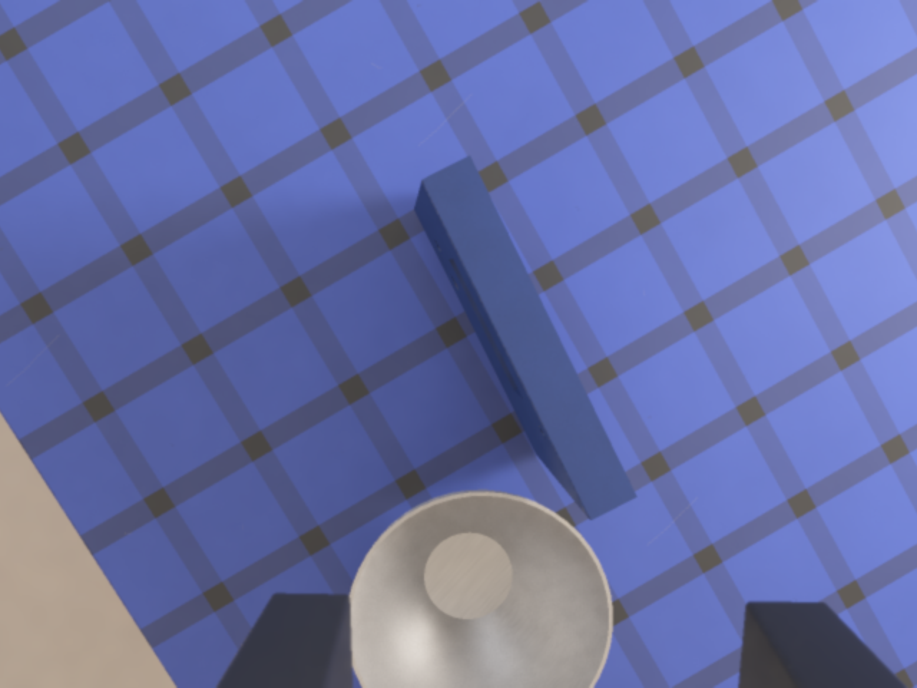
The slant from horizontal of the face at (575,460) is 0 degrees.
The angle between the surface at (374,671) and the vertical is 18 degrees.
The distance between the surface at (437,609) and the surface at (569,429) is 16.8 centimeters.
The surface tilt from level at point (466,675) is 54 degrees.
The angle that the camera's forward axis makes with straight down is 6 degrees.
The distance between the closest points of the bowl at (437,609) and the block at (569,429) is 1.2 centimeters.
